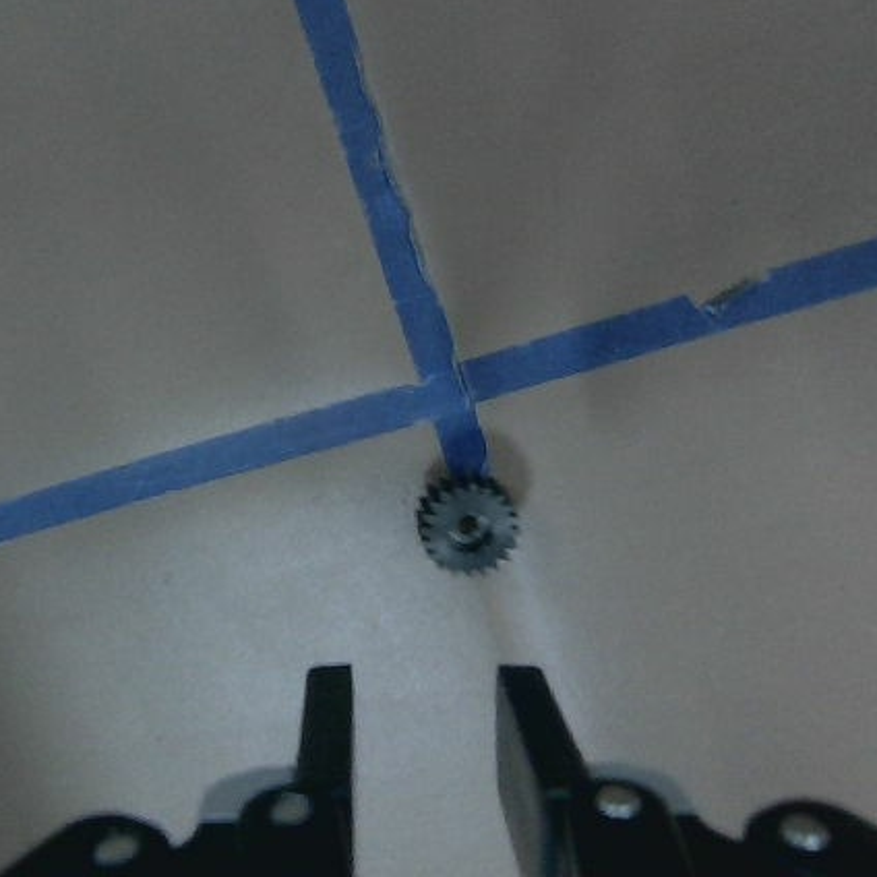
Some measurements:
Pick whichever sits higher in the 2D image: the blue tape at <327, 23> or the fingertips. The blue tape at <327, 23>.
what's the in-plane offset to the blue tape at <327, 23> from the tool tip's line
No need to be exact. Left: 0.02 m, then up: 0.13 m.
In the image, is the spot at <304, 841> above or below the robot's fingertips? Below.
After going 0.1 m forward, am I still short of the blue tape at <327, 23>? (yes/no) No.
